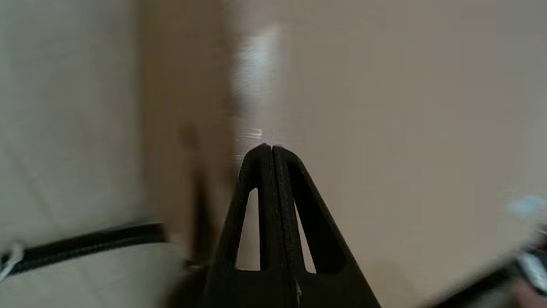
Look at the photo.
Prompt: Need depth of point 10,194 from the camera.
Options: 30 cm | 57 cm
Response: 30 cm

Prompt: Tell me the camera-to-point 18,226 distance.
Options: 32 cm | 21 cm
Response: 32 cm

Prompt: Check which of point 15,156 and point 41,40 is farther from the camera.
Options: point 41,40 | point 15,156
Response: point 15,156

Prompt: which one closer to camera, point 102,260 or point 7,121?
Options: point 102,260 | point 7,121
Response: point 7,121

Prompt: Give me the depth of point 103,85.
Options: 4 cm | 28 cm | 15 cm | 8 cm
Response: 28 cm

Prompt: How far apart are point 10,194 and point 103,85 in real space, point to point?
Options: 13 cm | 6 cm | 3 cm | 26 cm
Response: 13 cm

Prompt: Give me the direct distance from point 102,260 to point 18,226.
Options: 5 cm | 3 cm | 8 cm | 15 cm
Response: 8 cm

